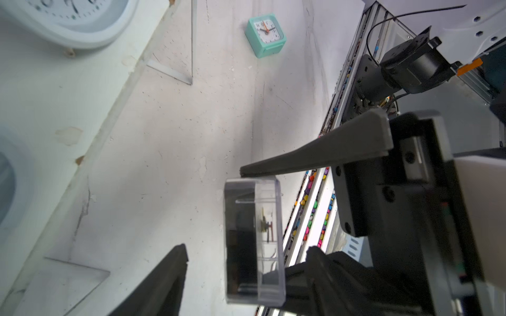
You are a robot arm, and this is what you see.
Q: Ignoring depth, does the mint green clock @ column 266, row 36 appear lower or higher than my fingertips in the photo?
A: higher
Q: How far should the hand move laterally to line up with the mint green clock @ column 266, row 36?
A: right: 3 centimetres
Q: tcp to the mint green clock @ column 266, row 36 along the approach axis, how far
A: roughly 34 centimetres
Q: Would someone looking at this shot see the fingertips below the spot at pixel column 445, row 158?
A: yes
